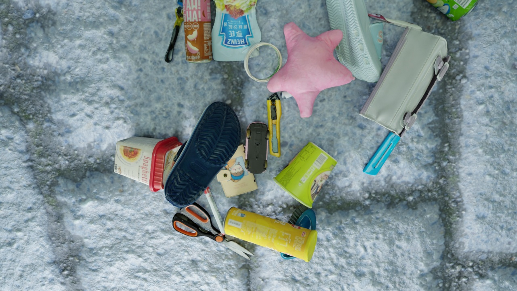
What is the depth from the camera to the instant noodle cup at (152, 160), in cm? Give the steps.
Edge pixels: (116, 144), (182, 144)
Physical size across the line of sight ≈ 15.1 cm
Size in the image = 182 − 116 = 66 px
Focal length ≈ 370 px
Depth = focal length × physical size ÷ size in the image = 370 × 15.1 ÷ 66 = 84.7 cm
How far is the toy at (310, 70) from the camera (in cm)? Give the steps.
Edge pixels: (300, 29), (301, 117)
Physical size across the line of sight ≈ 18.7 cm
Size in the image = √((301 − 300)² + (117 − 29)²) = 88 px
Depth = focal length × physical size ÷ size in the image = 370 × 18.7 ÷ 88 = 78.6 cm
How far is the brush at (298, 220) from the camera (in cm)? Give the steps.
Edge pixels: (313, 210), (280, 255)
Physical size across the line of sight ≈ 13.4 cm
Size in the image = √((313 − 280)² + (255 − 210)²) = 56 px
Depth = focal length × physical size ÷ size in the image = 370 × 13.4 ÷ 56 = 88.5 cm
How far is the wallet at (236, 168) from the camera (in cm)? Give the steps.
Edge pixels: (239, 145), (254, 190)
Physical size across the line of sight ≈ 11.4 cm
Size in the image = √((254 − 239)² + (190 − 145)²) = 47 px
Depth = focal length × physical size ÷ size in the image = 370 × 11.4 ÷ 47 = 89.7 cm
